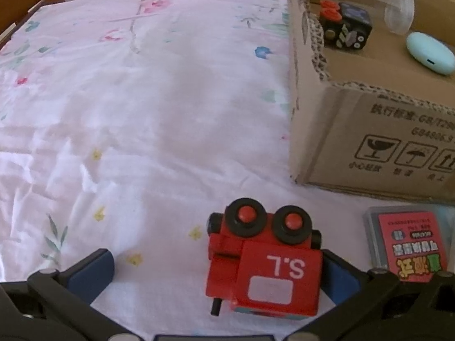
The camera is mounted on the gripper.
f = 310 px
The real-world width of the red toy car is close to 4.8cm.
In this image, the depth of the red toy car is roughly 11.9cm.
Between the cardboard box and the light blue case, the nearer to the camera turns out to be the cardboard box.
